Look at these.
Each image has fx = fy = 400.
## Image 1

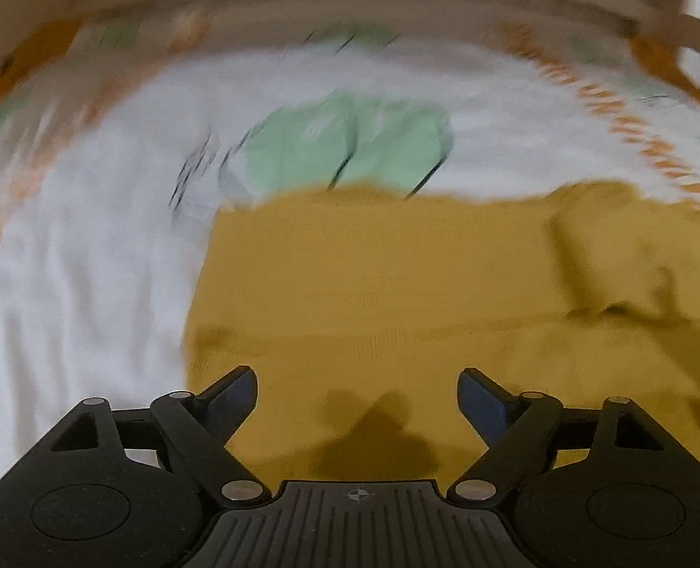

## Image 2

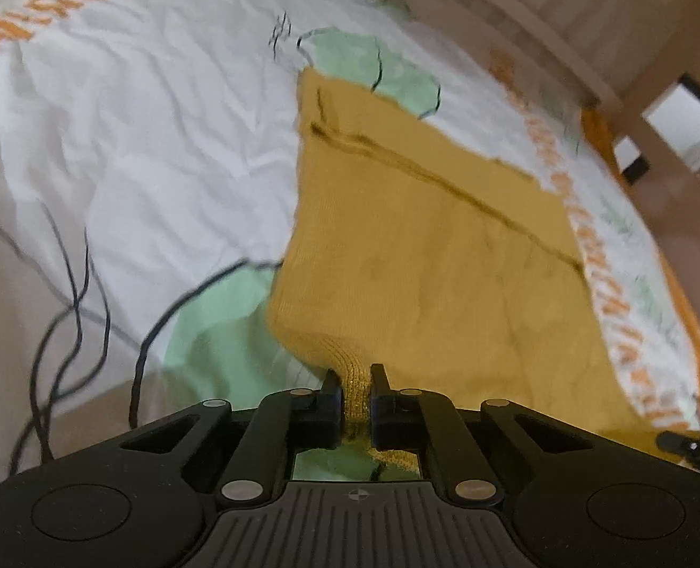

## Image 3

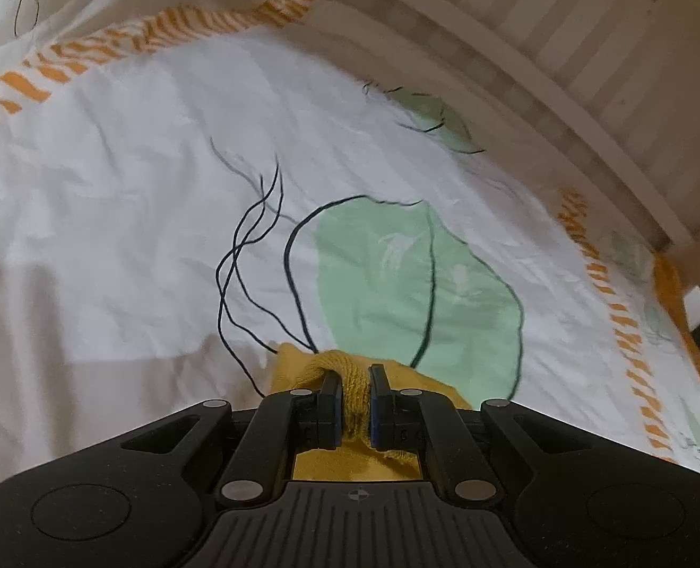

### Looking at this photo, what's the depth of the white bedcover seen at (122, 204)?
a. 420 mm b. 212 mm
b. 212 mm

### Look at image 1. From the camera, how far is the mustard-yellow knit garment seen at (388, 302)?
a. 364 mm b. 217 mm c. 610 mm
b. 217 mm

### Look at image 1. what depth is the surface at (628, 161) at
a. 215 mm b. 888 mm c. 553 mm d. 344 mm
d. 344 mm

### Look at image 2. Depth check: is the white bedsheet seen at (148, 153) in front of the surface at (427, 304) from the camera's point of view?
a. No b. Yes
b. Yes

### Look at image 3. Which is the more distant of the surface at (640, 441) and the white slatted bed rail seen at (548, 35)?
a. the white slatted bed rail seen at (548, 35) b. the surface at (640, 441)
a. the white slatted bed rail seen at (548, 35)

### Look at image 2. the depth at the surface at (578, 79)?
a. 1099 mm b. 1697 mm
a. 1099 mm

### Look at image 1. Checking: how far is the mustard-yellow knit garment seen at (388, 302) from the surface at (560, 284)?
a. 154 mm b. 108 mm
b. 108 mm

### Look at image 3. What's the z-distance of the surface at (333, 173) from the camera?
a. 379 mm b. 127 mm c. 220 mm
a. 379 mm

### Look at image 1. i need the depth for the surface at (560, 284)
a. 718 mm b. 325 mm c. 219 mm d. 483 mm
c. 219 mm

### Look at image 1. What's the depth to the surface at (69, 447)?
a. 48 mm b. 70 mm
b. 70 mm

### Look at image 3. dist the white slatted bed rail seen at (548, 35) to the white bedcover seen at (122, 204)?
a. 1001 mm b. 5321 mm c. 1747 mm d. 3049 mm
a. 1001 mm

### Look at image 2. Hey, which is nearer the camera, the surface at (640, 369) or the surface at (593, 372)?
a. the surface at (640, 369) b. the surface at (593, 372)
b. the surface at (593, 372)

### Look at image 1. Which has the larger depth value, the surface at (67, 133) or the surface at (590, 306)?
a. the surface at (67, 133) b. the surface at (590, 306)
a. the surface at (67, 133)

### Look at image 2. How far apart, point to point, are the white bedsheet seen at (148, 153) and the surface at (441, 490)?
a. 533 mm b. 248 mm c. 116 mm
b. 248 mm

